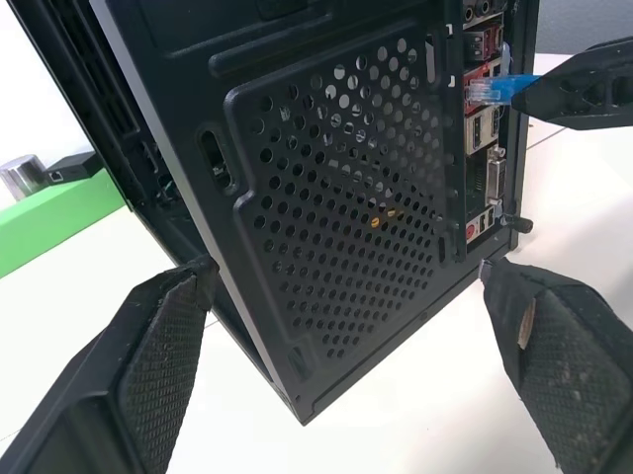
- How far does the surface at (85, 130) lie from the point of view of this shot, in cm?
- 40.8 cm.
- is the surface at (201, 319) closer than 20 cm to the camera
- Yes.
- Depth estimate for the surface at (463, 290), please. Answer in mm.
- 249 mm.
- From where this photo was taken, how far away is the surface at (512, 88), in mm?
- 166 mm.
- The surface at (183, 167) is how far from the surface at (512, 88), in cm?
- 14.0 cm.
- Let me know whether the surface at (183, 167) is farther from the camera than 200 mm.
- No.
